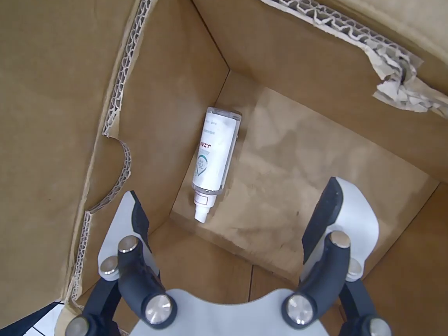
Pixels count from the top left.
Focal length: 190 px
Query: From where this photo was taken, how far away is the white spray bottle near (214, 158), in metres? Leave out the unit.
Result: 0.21
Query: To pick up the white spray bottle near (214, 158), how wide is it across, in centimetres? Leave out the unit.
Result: 4
